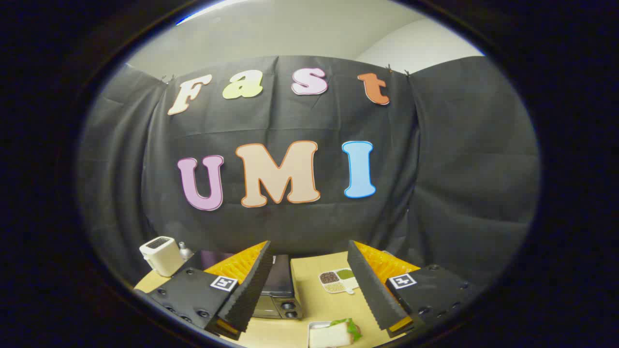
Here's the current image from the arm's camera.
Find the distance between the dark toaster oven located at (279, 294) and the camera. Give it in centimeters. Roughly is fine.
Approx. 26 centimeters.
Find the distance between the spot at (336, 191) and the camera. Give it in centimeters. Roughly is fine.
Approx. 75 centimeters.
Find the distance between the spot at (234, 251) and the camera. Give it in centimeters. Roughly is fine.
Approx. 69 centimeters.
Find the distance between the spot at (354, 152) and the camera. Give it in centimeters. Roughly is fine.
Approx. 75 centimeters.
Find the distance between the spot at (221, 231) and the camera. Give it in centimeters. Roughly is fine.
Approx. 67 centimeters.
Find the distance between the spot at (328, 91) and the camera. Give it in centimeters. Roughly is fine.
Approx. 71 centimeters.
